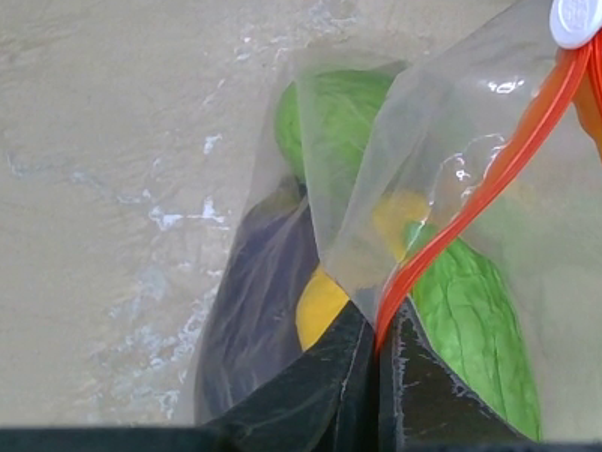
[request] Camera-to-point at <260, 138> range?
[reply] About 368mm.
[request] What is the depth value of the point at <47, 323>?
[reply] About 382mm.
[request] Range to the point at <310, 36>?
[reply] About 366mm.
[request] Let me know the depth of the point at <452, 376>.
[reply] About 93mm.
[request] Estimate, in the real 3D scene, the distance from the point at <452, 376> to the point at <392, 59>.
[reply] About 290mm.
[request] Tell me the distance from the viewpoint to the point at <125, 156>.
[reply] About 380mm.
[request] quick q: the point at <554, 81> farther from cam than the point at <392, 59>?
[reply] No.
